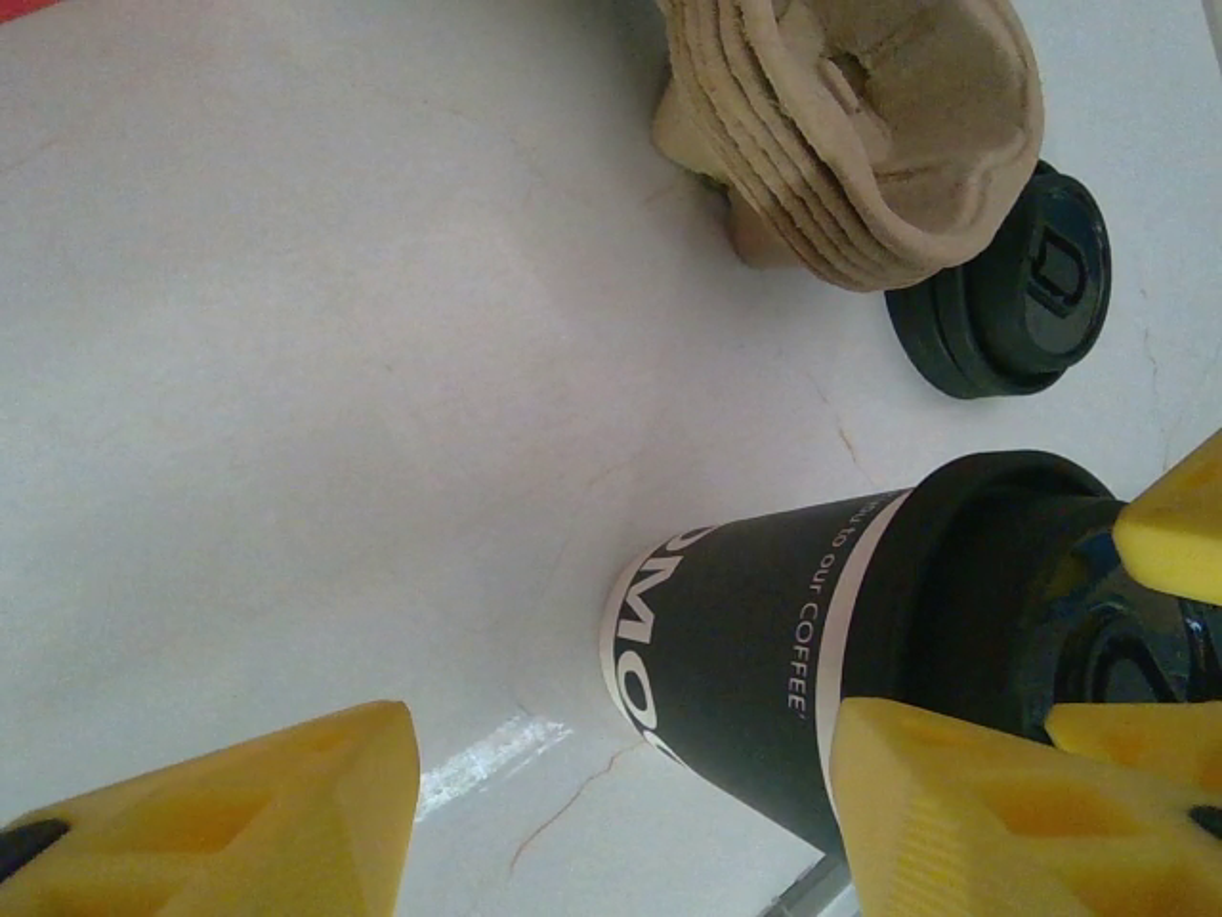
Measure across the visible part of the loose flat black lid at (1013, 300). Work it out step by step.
Real span: about 8.8 cm
Edges: (924, 377), (1105, 221)
Span in pixels = sqrt((1105 - 924)^2 + (377 - 221)^2) = 239 px
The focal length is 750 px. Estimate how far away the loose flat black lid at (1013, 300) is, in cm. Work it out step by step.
Depth = focal length * real span / span in pixels = 750 * 8.8 / 239 = 27.6 cm
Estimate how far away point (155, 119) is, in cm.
16.5
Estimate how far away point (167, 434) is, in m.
0.160
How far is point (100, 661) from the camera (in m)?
0.150
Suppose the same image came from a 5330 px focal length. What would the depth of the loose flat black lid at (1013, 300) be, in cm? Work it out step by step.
Depth = focal length * real span / span in pixels = 5330 * 8.8 / 239 = 196.3 cm
